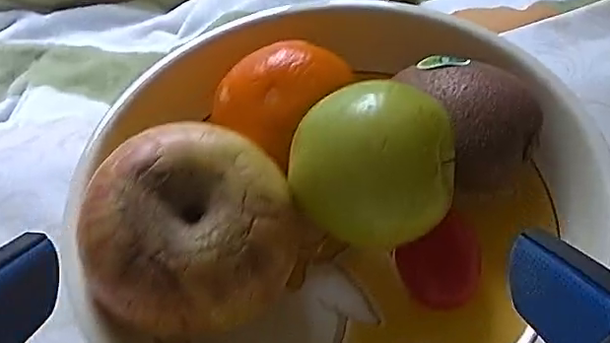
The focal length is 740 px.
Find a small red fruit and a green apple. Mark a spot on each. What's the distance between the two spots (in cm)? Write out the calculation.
Small red fruit: at (441, 259), depth ≈ 23.1 cm
Green apple: at (372, 164), depth ≈ 21.4 cm
Difference in the image plane ≈ 4.3 cm
Depth difference = 23.1 - 21.4 = 1.7 cm
Straight-line distance = √(difference in the image plane² + depth difference²) = √(4.3² + 1.7²) = 4.6 cm
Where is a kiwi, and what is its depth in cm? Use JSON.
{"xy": [481, 109], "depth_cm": 25.2}
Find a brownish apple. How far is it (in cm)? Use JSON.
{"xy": [190, 228], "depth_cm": 21.1}
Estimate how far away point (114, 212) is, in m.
0.208
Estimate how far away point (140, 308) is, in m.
0.202
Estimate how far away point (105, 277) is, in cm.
20.5
